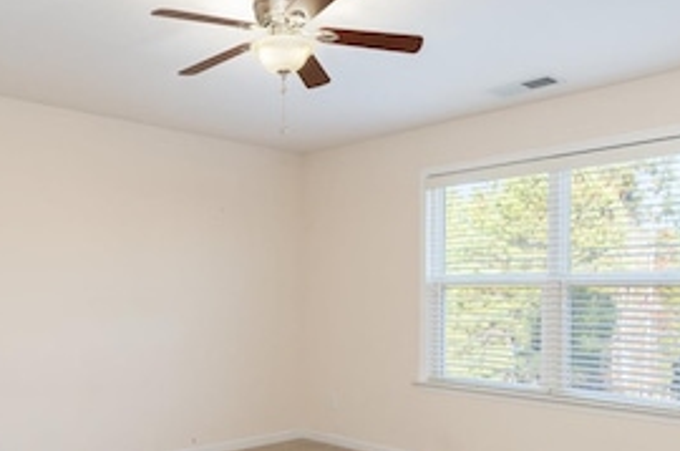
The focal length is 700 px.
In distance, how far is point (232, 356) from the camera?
5.59 metres

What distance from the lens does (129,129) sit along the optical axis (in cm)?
503

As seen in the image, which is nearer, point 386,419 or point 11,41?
point 11,41

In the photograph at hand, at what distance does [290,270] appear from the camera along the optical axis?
6.13 m

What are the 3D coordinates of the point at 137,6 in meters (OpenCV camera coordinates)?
(-0.89, -0.93, 3.06)

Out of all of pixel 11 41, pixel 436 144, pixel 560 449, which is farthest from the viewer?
pixel 436 144

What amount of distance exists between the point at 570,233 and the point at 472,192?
2.61 ft

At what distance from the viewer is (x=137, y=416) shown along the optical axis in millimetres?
4858

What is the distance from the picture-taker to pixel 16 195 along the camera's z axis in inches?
172

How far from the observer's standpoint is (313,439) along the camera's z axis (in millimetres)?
5893

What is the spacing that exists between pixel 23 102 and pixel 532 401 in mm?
3810

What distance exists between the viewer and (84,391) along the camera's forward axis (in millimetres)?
4577

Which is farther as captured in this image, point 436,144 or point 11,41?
point 436,144

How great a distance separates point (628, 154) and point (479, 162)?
0.98m

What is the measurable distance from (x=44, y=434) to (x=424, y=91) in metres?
3.26

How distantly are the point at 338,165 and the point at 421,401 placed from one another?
6.76ft

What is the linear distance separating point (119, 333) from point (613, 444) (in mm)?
3268

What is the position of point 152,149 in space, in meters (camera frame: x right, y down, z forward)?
(-1.41, -0.54, 5.16)

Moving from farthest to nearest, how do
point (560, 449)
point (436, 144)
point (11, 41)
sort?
1. point (436, 144)
2. point (560, 449)
3. point (11, 41)

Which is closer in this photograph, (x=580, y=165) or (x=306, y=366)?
(x=580, y=165)

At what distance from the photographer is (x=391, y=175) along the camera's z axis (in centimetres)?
558

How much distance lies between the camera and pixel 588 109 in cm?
452

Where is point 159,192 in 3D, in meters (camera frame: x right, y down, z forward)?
(-1.36, -0.23, 5.18)
